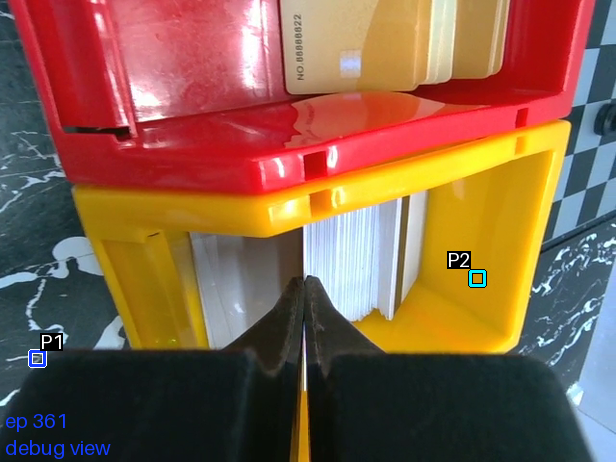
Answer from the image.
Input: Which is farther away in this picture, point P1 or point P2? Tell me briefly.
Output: Point P2, by depth.
